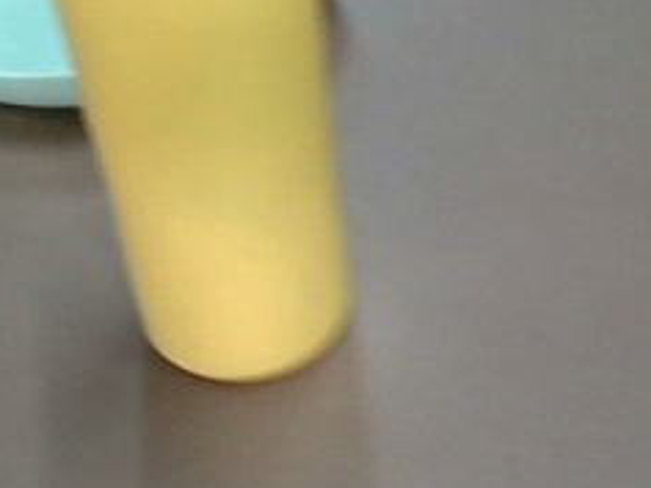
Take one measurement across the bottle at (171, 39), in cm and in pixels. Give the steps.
Real size: about 5.7 cm
Opposite edges: (74, 53), (320, 19)
Size in the image = sqrt((320 - 74)^2 + (53 - 19)^2) = 248 px
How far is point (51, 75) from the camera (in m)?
0.384
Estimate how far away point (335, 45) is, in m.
0.439
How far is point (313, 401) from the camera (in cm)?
30.6
